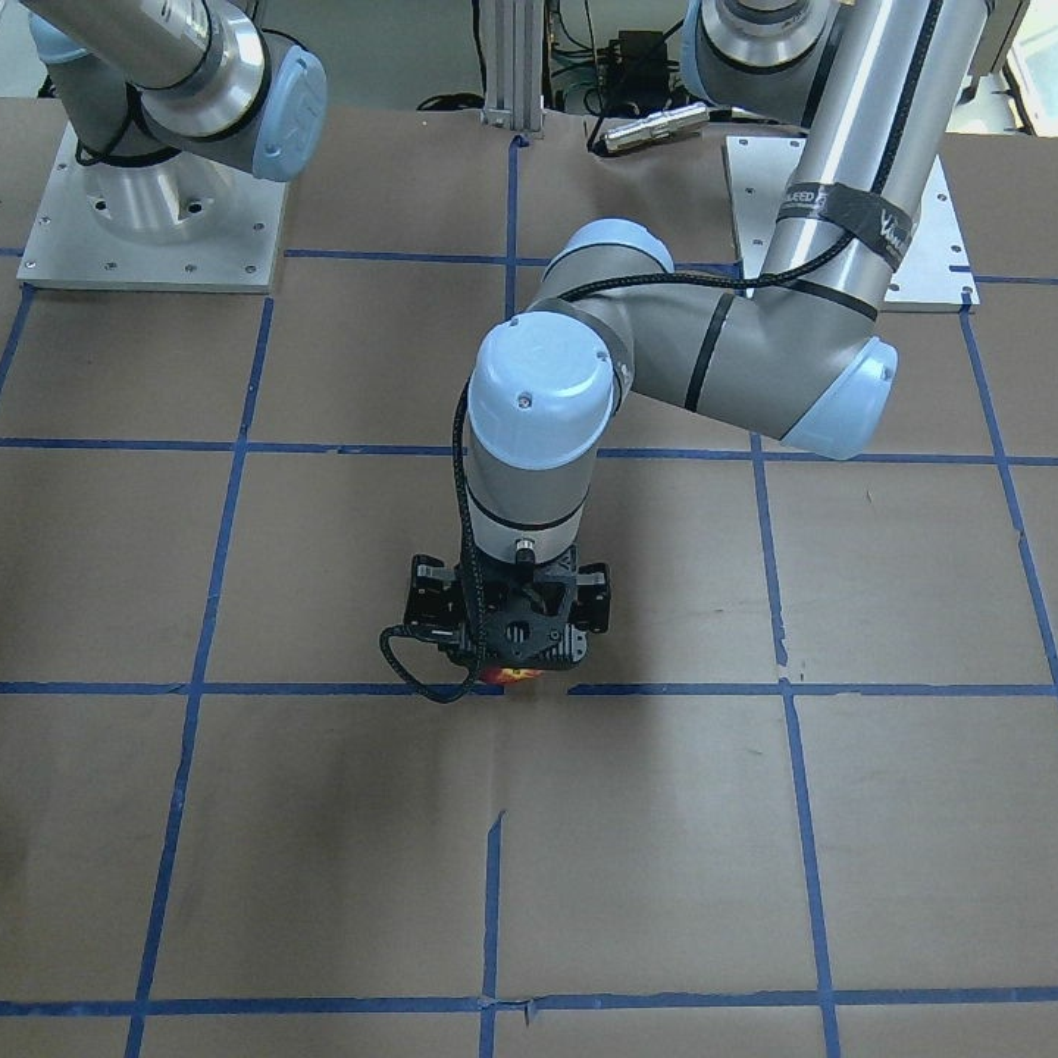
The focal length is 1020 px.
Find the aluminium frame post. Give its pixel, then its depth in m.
(512, 30), 1.090 m
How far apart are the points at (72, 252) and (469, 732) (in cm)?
66.2
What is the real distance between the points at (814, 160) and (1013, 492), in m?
0.504
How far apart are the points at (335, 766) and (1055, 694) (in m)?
0.603
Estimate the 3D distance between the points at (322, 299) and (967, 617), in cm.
70.1
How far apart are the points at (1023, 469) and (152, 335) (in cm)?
86.6
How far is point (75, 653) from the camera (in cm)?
85.3
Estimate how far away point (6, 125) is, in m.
1.158
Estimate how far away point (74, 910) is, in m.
0.752
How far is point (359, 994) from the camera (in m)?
0.732
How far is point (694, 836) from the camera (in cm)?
80.0
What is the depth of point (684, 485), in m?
0.958
